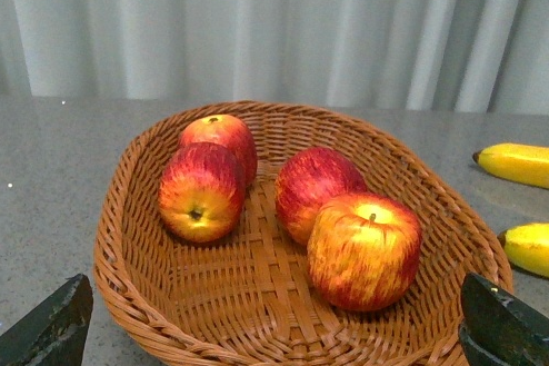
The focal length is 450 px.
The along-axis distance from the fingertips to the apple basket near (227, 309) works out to 13.0 cm.
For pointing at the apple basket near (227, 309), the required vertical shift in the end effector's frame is down.
